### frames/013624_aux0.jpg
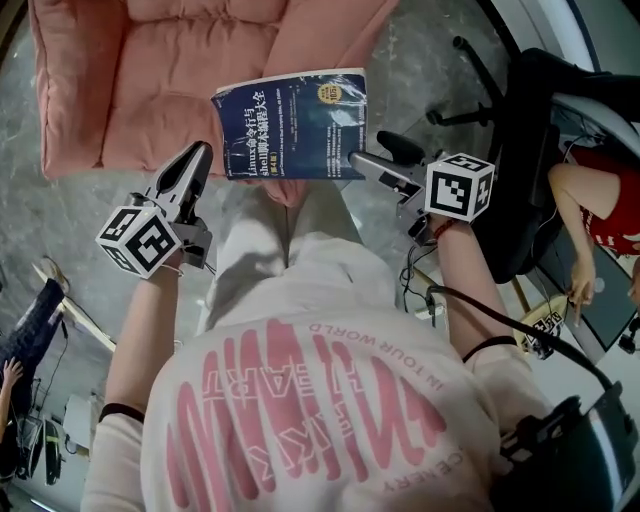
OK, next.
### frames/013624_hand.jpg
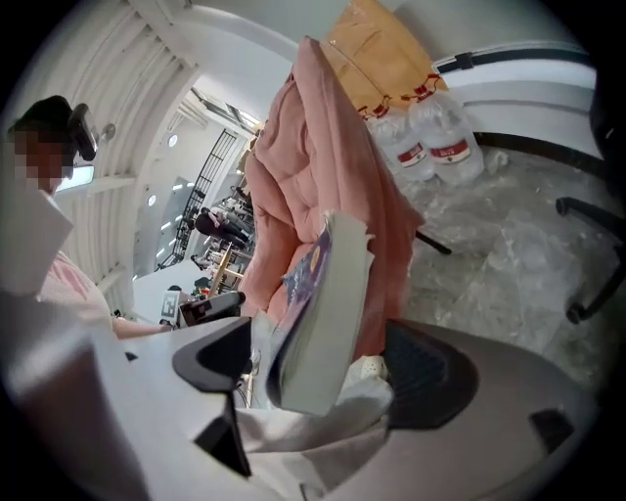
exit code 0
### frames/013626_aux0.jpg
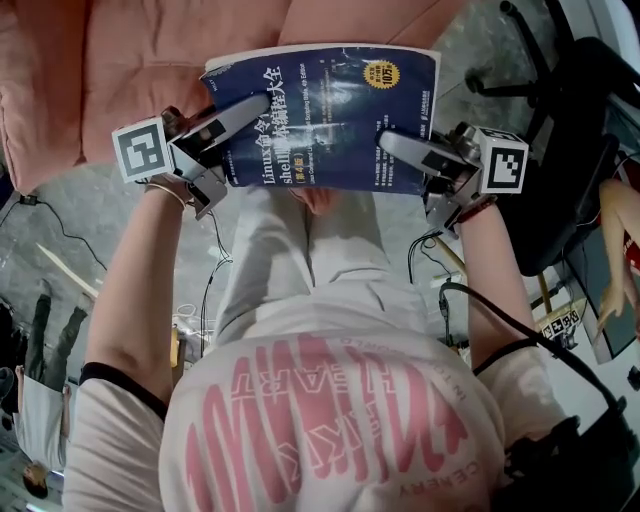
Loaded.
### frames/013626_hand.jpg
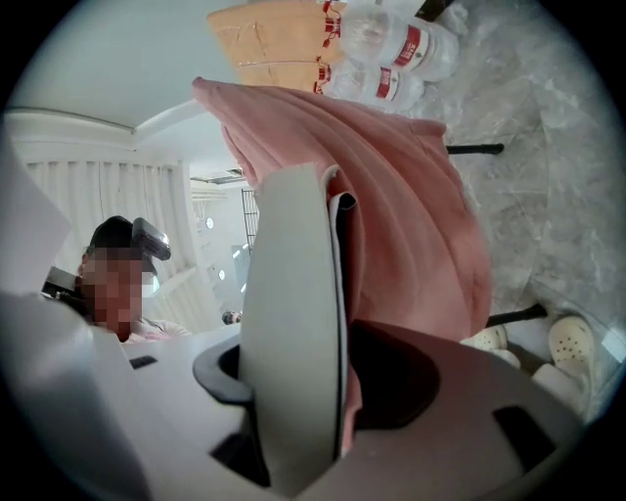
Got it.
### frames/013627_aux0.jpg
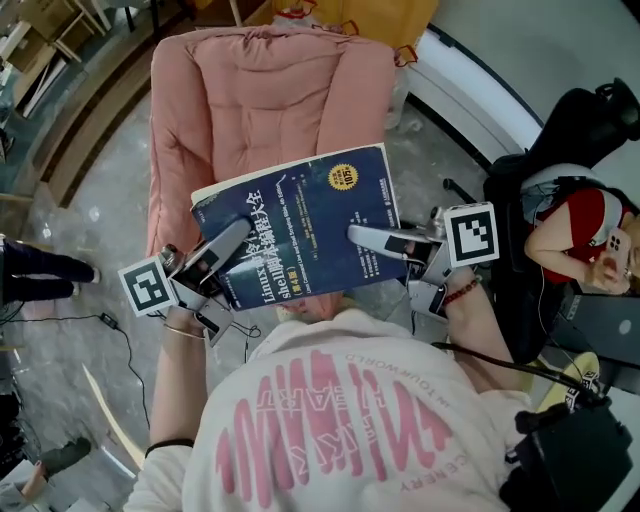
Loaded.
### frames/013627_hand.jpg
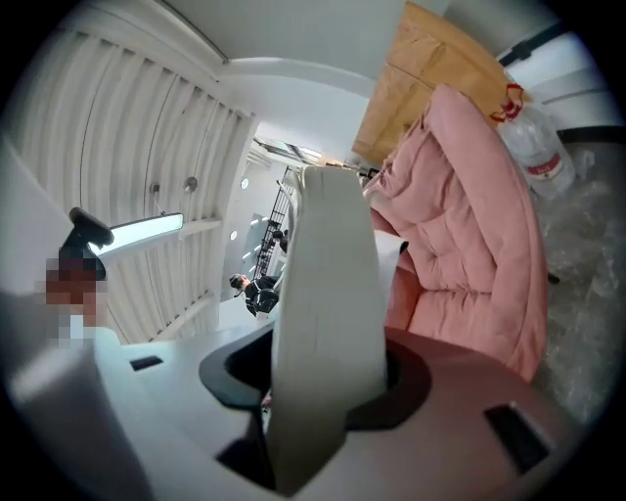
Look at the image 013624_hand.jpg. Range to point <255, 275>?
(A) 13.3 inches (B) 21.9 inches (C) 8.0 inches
B
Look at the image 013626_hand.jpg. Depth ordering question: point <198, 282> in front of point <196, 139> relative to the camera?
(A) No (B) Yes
A
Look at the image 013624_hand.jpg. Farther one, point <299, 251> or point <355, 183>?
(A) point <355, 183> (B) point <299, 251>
B
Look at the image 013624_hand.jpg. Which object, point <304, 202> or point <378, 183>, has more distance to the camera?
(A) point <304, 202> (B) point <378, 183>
A
